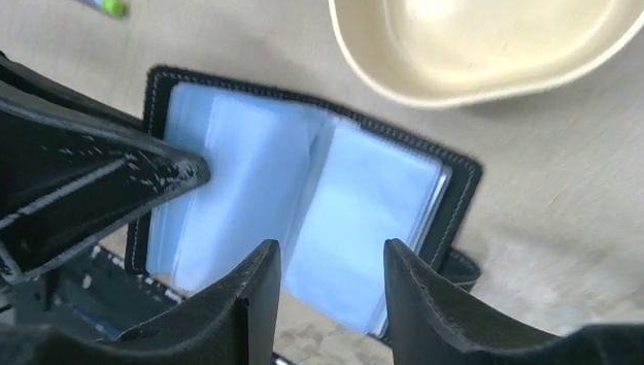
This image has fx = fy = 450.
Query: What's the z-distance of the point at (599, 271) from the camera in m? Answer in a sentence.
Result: Its depth is about 0.175 meters.
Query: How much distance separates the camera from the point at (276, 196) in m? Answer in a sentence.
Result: Its depth is about 0.221 meters.
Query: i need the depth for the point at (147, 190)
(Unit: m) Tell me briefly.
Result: 0.186 meters or so.
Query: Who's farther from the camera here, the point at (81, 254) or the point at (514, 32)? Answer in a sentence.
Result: The point at (81, 254) is deeper.
